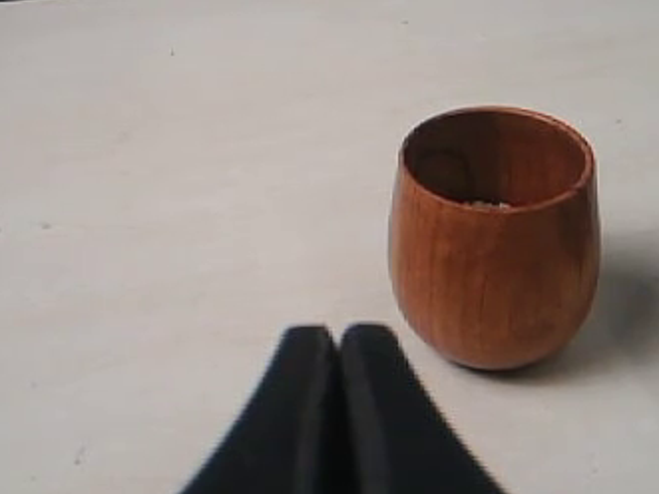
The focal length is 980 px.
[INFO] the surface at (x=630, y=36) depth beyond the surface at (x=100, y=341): 7.2 inches
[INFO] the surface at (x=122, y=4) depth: 25.9 inches
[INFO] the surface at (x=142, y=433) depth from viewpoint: 14.1 inches
